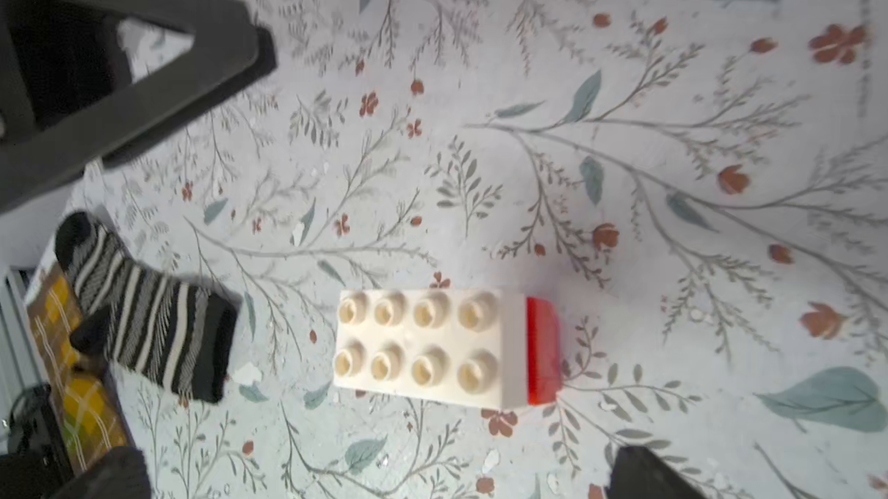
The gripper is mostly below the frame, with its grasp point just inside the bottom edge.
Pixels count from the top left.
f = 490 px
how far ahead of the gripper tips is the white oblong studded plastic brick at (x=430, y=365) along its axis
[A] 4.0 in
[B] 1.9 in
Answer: [B]
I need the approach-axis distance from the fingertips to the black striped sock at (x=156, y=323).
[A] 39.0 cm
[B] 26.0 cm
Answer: [B]
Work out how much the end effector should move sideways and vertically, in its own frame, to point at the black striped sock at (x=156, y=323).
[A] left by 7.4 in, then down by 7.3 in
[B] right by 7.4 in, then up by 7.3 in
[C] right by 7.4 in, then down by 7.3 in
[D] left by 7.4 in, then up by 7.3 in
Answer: [A]
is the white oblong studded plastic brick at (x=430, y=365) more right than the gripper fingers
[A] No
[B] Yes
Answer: [B]
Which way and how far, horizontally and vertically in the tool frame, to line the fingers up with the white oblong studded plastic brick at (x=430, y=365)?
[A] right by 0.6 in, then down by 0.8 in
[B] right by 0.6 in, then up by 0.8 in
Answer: [A]
